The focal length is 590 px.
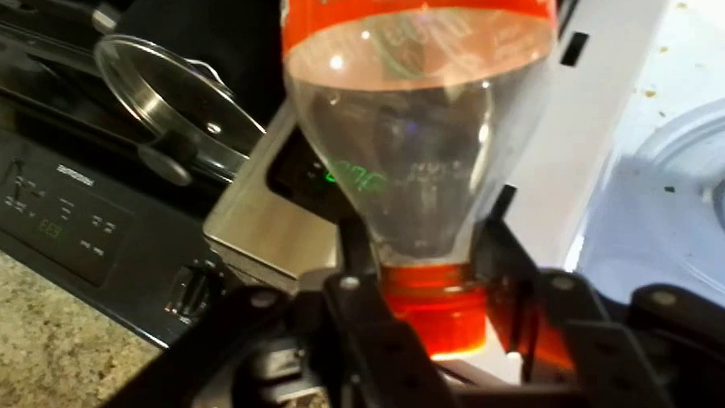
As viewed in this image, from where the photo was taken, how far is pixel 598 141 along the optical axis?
28.6cm

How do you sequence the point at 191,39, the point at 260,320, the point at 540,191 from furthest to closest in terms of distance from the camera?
the point at 191,39
the point at 540,191
the point at 260,320

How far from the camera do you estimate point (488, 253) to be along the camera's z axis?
0.522 ft

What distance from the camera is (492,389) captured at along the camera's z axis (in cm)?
10.0

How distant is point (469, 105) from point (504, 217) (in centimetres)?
14.0

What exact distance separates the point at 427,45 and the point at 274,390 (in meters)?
0.084

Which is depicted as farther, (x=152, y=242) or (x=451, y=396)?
(x=152, y=242)

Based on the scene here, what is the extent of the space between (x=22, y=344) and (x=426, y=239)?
0.791m

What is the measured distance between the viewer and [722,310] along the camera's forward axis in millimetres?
123

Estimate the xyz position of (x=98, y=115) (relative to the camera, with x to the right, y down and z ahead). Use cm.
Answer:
(-35.5, -11.9, 76.9)

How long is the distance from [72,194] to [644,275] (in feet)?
2.133

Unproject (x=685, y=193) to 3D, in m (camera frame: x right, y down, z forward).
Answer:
(0.227, -0.007, 0.435)

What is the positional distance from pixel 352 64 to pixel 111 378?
693 mm

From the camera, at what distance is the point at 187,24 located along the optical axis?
0.444 metres

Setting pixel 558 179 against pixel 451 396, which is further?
pixel 558 179

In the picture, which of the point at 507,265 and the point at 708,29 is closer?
the point at 507,265

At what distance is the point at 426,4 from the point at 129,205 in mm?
633

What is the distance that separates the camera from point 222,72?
437 mm

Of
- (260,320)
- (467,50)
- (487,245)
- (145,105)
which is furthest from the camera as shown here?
(145,105)

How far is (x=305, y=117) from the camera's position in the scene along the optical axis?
0.159 m

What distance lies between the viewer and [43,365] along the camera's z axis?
0.740 meters

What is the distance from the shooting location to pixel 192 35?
17.31 inches

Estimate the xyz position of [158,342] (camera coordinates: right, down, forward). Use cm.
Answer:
(-22.3, 15.1, 62.9)
